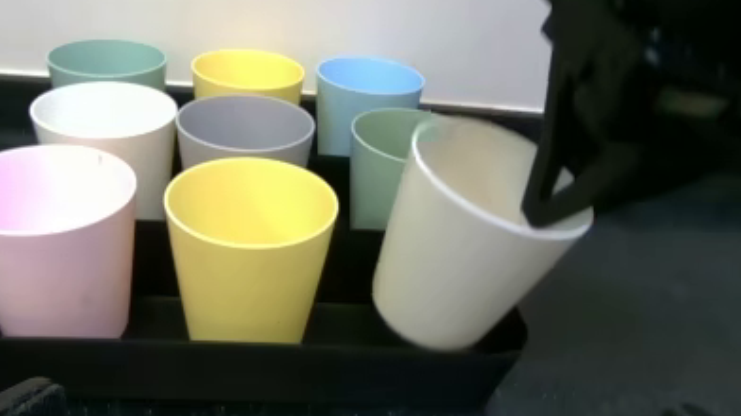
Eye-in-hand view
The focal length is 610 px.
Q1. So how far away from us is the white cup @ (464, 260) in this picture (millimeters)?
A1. 243mm.

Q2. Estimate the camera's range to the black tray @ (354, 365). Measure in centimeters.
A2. 27.2cm.

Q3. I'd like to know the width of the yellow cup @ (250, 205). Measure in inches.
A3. 2.6in.

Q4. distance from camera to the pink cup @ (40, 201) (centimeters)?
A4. 29.6cm.

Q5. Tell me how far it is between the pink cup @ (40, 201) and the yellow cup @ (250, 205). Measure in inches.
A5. 4.0in.

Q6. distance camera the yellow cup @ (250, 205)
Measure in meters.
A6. 0.310m.

